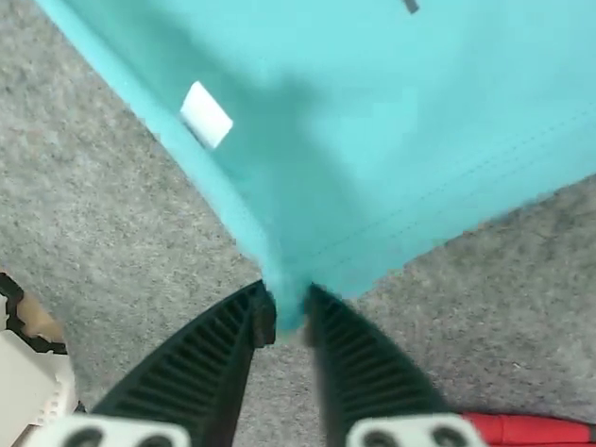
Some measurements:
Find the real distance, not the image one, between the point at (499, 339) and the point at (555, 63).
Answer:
0.112 m
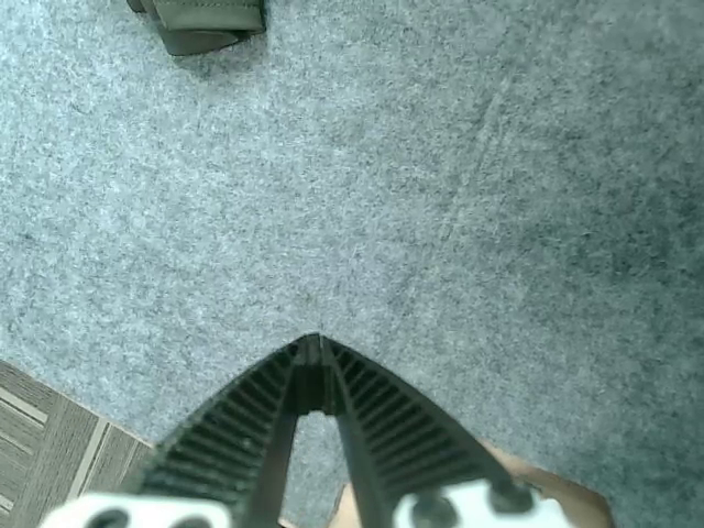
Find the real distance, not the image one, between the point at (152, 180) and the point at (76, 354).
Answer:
0.114 m
